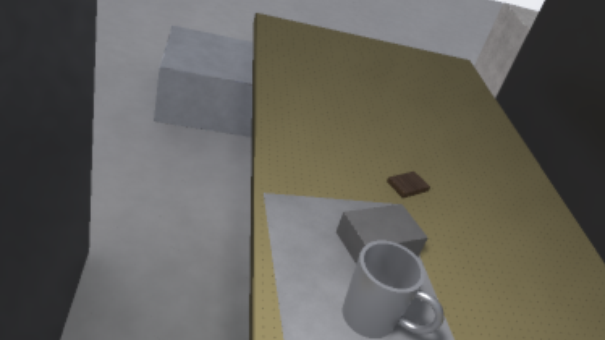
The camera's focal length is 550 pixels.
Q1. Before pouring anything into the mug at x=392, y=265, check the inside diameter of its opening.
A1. 65 millimetres

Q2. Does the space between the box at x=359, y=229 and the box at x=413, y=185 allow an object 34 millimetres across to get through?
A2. yes

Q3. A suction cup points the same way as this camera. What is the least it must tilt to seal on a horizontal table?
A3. 54 deg

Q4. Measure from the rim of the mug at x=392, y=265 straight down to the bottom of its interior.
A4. 79 millimetres

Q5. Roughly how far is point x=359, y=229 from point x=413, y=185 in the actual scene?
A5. 193 millimetres

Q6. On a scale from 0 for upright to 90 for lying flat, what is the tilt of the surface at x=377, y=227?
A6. 90 deg

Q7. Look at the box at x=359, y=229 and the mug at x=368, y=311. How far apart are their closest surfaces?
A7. 36 millimetres

